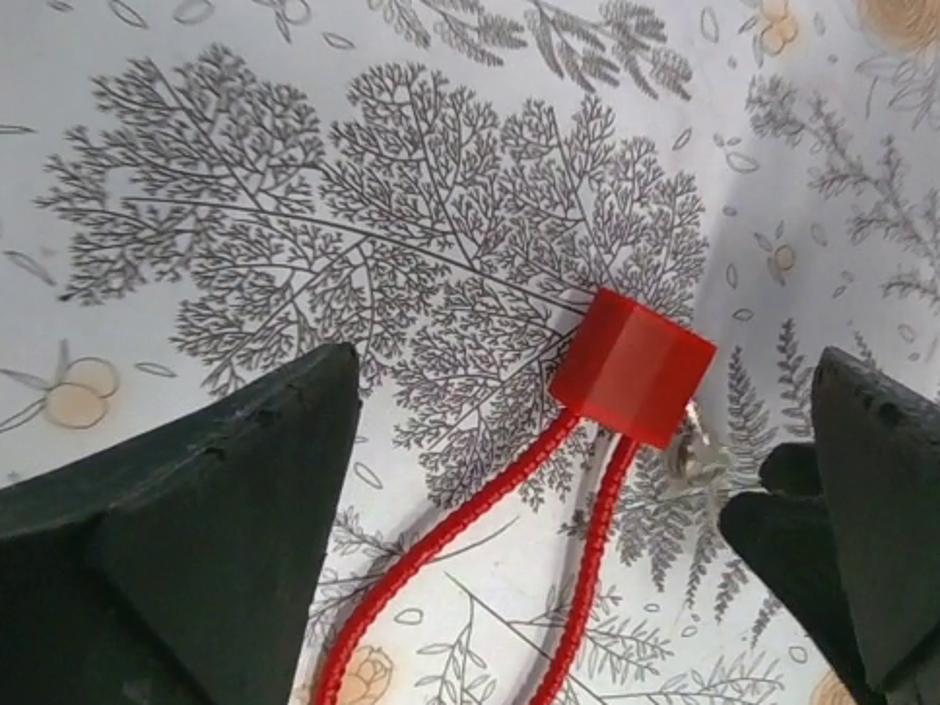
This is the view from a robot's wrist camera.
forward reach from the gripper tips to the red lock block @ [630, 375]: 3 cm
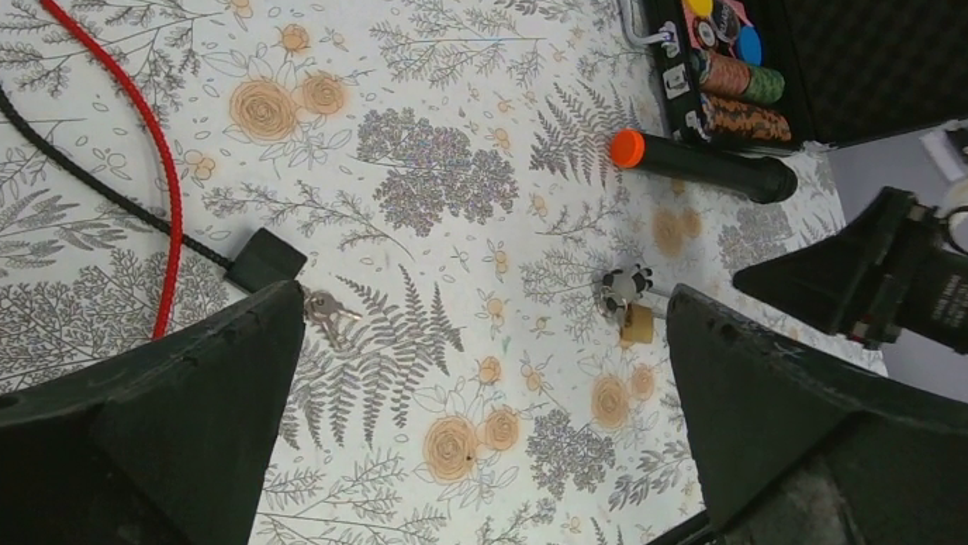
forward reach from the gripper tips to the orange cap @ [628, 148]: 30 cm
